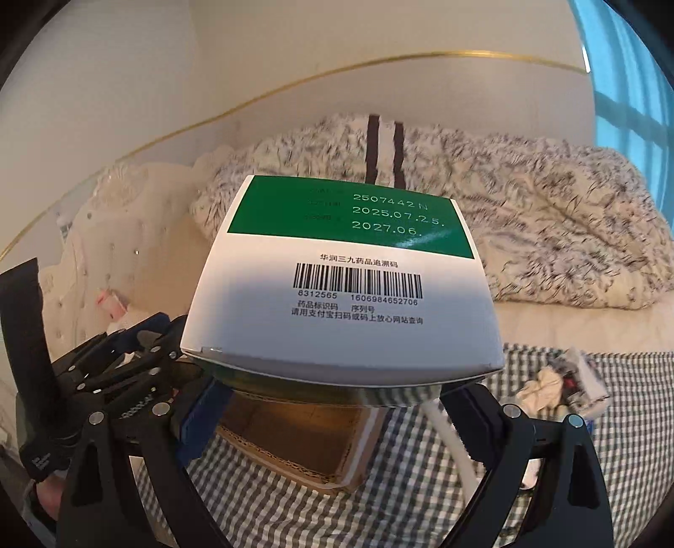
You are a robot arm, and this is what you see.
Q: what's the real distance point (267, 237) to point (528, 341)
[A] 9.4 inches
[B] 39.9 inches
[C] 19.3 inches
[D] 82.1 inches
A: [C] 19.3 inches
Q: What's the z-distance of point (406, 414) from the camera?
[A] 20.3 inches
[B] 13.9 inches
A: [B] 13.9 inches
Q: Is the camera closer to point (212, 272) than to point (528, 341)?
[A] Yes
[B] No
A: [A] Yes
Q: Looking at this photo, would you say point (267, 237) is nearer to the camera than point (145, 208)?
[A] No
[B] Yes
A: [B] Yes
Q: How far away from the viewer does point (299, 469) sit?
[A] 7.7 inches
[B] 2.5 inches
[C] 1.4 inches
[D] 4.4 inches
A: [A] 7.7 inches
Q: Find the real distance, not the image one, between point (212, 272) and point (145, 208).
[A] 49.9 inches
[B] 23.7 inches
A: [A] 49.9 inches
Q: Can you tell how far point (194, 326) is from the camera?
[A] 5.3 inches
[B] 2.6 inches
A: [B] 2.6 inches
